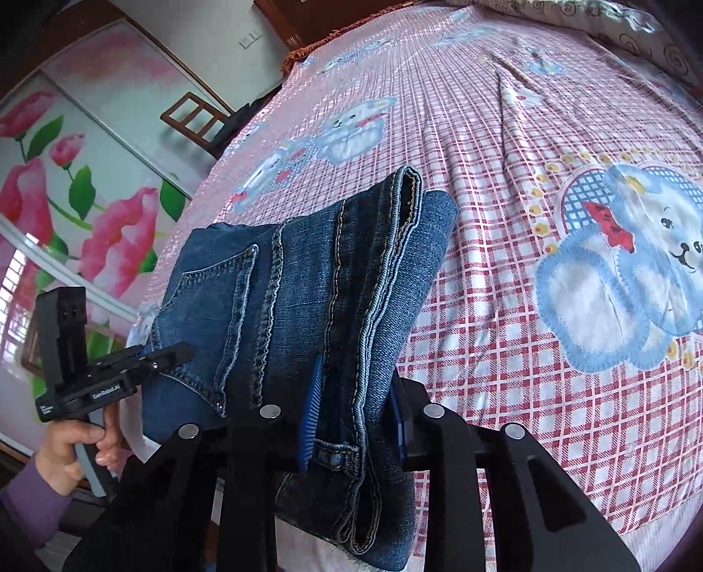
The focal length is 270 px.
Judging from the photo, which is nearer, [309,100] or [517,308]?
[517,308]

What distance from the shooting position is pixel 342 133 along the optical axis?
1.040 ft

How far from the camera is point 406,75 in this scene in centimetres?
33.8

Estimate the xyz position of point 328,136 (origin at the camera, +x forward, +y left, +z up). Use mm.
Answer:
(337, 33, 222)

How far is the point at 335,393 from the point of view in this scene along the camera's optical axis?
11.3 centimetres

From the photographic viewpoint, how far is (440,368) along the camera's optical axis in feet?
0.41

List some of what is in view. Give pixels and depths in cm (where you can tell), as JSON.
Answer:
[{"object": "flowered wardrobe door", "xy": [79, 198]}, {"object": "wooden chair", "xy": [193, 118], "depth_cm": 119.4}, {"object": "jeans", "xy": [298, 273], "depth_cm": 15.9}]

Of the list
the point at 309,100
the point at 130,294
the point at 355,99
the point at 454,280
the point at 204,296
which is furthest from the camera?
the point at 130,294

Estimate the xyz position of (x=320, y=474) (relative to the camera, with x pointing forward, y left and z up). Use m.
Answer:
(0.099, 0.014, -0.079)

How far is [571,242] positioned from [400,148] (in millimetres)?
185

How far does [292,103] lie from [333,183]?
54.9 centimetres

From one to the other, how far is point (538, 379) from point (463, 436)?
0.200 ft

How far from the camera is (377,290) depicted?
0.12 meters

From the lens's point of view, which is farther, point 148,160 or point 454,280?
point 148,160

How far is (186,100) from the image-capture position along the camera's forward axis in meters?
1.14

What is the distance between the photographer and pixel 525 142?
156mm

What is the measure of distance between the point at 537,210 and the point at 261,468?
18.0 centimetres

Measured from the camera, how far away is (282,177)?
34.2cm
